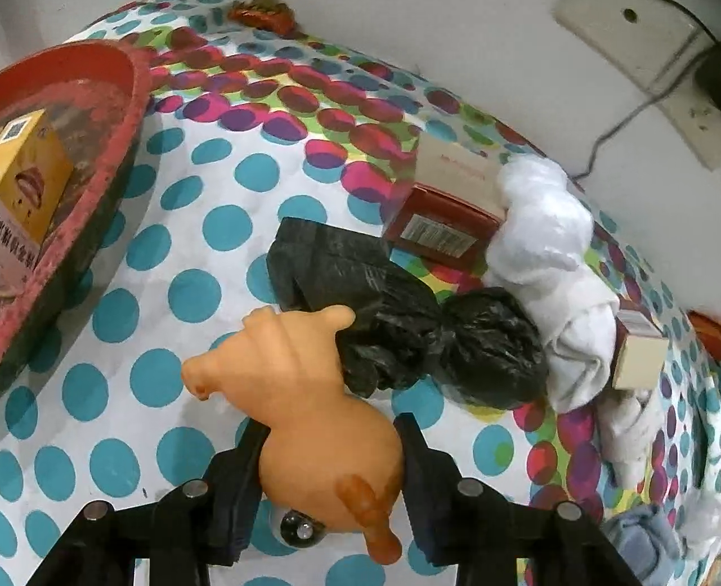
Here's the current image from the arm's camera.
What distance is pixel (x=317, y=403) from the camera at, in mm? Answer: 88 millimetres.
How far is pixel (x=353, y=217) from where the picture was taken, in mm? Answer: 174 millimetres.
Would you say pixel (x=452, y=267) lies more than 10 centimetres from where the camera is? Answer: Yes.
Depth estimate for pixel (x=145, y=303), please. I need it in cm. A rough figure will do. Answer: 13 centimetres.
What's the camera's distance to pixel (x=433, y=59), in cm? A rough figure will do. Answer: 24 centimetres.
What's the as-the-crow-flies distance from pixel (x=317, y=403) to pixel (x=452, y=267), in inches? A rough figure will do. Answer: 4 inches.
